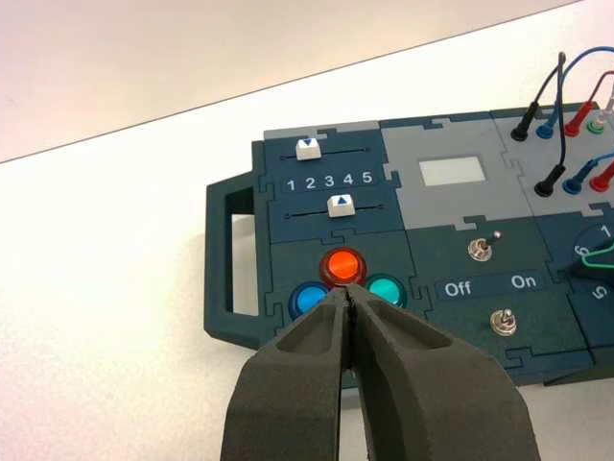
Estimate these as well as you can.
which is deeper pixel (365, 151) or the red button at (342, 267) Probably pixel (365, 151).
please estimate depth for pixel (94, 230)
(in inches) Approximately 16.2 inches.
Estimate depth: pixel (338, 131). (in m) Estimated at 0.352 metres.
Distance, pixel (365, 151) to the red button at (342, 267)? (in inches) I get 4.3 inches.
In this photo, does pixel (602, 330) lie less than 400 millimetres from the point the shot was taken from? Yes.
